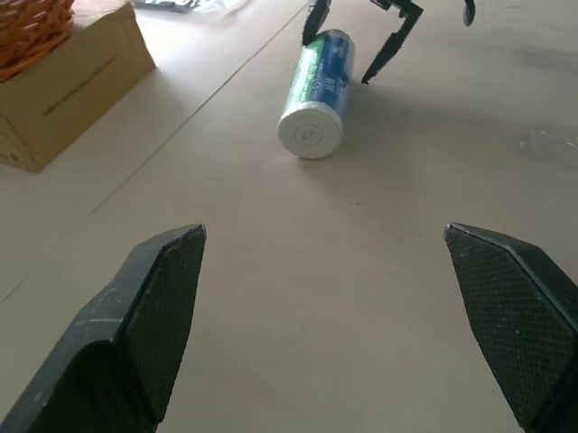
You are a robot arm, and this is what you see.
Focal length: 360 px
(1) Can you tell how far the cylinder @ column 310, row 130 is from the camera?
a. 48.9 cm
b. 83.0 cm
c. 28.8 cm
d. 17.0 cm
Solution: c
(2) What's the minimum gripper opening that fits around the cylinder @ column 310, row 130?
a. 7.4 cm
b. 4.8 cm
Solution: b
